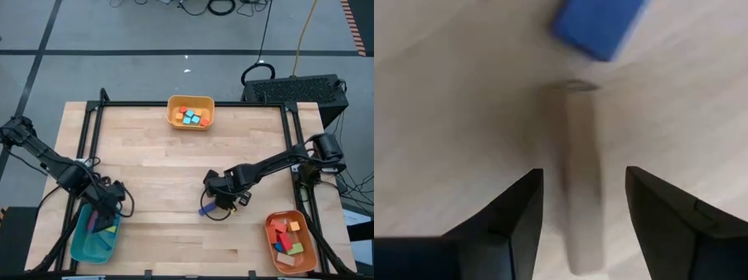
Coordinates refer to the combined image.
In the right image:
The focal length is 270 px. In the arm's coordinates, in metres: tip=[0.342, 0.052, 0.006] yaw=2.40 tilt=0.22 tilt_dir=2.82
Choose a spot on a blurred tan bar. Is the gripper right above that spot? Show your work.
Blurred tan bar: at (581, 164)
Spot straight below the gripper: (572, 165)
Error right in the picture ≈ 0.004 m
Error up in the picture ≈ 0.000 m
Picture right, in the arm's axes = (cos(yaw), sin(yaw)) = (cos(2.40), sin(2.40)) = (-0.737, 0.675)
Picture up, in the arm's axes = (-sin(yaw), cos(yaw)) = (-0.675, -0.737)
Move = error right * picture right + error up * picture up = 0.004 * (-0.737, 0.675) + 0.000 * (-0.675, -0.737) = (-0.003, 0.003) m
New position = tip + move = (0.342, 0.052) + (-0.003, 0.003) = (0.339, 0.055) m
Distance to move = sqrt((-0.003)^2 + 0.003^2) = 0.004 m
Lined up (within 0.02 m)? 0.004 < 0.02, so yes
